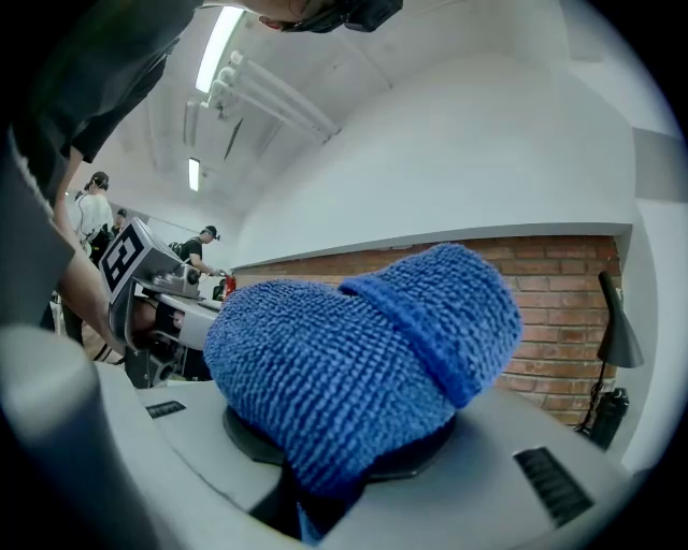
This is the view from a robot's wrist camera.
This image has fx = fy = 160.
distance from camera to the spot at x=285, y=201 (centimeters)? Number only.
180.0
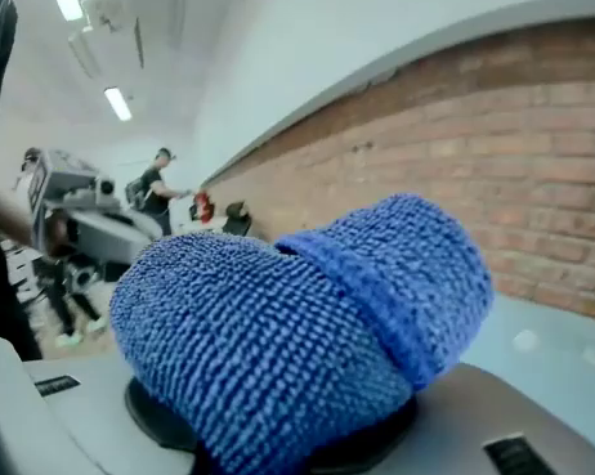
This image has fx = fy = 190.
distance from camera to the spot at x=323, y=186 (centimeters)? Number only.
97.4
